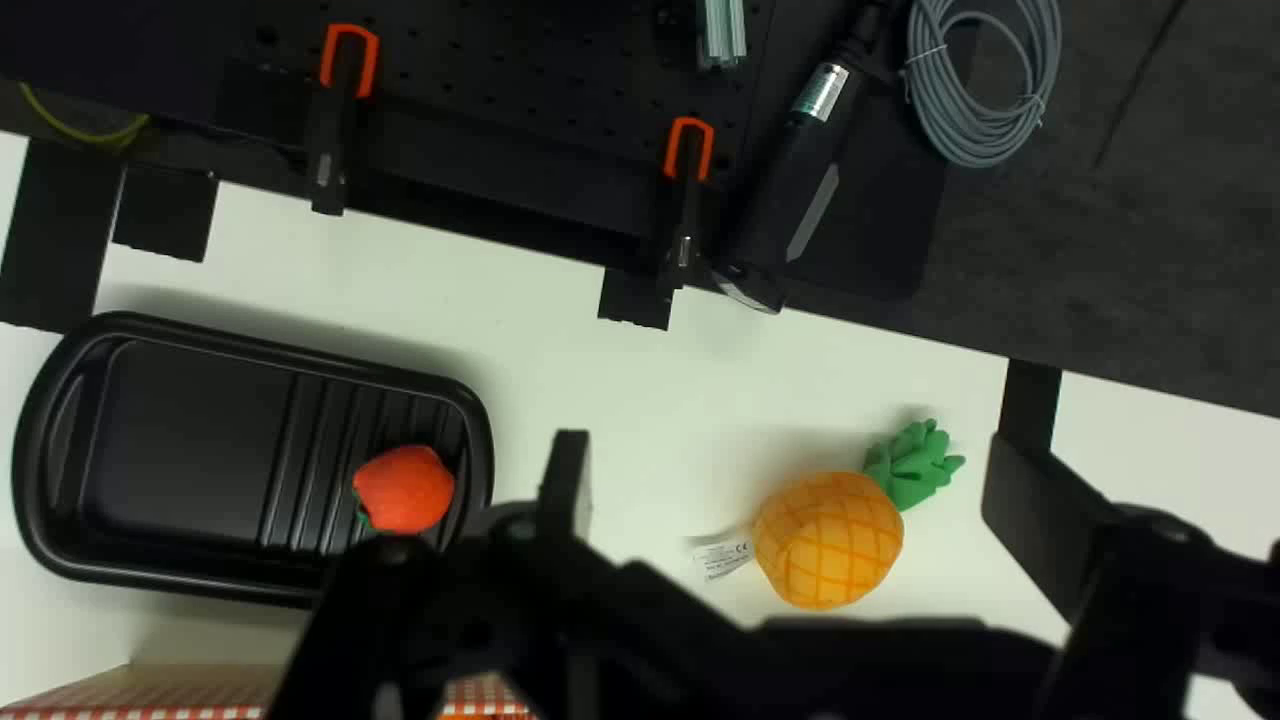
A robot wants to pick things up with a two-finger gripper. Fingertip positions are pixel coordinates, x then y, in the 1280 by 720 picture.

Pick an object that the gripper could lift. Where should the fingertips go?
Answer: [[652, 197], [705, 211]]

